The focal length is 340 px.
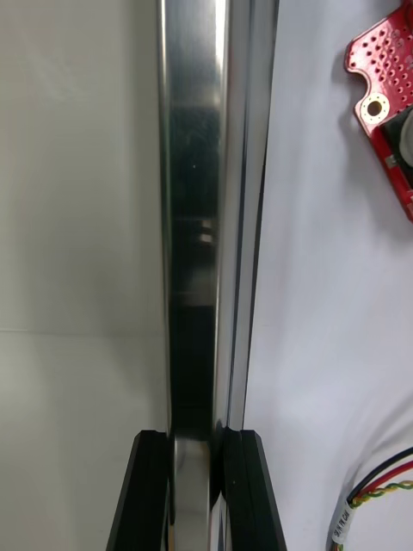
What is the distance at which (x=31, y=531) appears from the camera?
0.462 ft

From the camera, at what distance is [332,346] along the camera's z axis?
109 millimetres

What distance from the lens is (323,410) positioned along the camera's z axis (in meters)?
0.12

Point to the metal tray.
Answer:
(194, 215)

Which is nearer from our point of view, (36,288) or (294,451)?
(36,288)

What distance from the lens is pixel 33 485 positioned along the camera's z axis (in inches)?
5.13

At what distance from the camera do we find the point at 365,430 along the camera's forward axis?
0.12 m

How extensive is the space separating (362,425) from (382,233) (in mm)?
71

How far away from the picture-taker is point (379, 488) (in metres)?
0.13

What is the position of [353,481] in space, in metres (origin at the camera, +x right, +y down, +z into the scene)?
(0.060, 0.081, 0.131)

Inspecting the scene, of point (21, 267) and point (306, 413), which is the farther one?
point (306, 413)

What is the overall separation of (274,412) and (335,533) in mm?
72

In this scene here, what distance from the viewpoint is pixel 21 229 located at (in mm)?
92

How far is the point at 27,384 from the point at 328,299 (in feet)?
0.33

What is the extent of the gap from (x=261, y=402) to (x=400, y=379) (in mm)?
47

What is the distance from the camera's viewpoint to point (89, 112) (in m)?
0.08

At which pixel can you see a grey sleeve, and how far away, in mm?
(341,535), 140 mm

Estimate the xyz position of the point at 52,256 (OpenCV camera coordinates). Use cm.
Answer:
(-4.2, -0.5, 9.6)

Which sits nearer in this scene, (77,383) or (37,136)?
(37,136)
